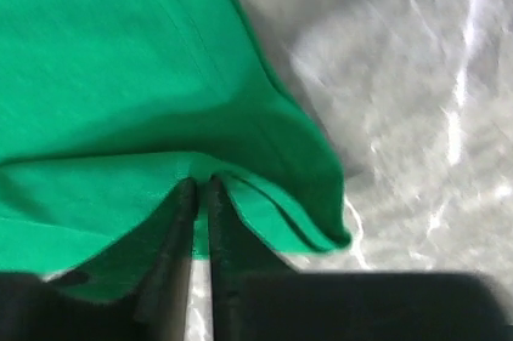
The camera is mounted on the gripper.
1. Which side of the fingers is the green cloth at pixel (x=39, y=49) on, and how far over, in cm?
5.6 to the left
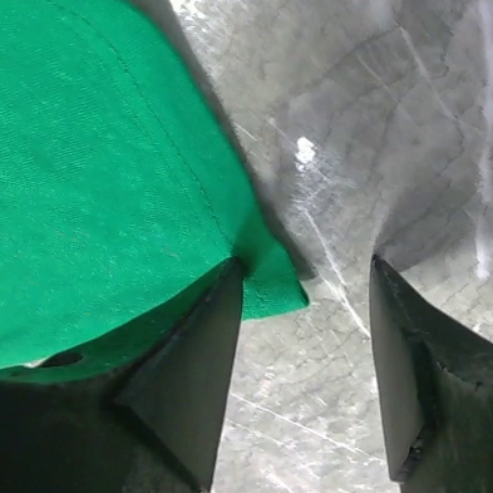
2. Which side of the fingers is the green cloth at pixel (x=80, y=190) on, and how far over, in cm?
6.4 to the left
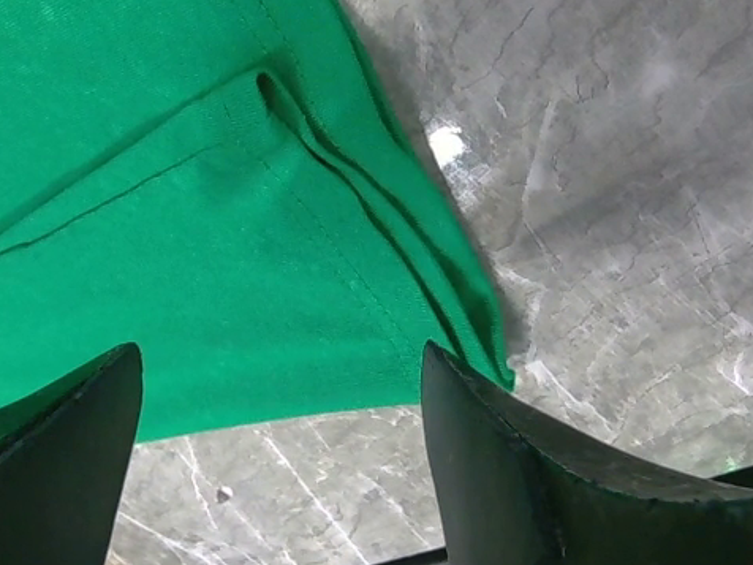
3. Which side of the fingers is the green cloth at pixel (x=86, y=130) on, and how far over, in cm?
5.5 to the left
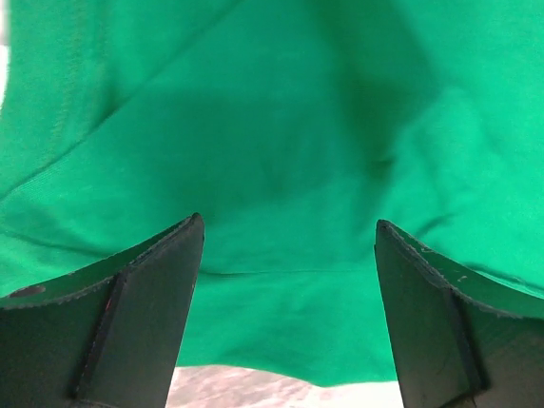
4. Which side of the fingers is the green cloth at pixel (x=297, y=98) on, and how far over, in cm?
0.3 to the right
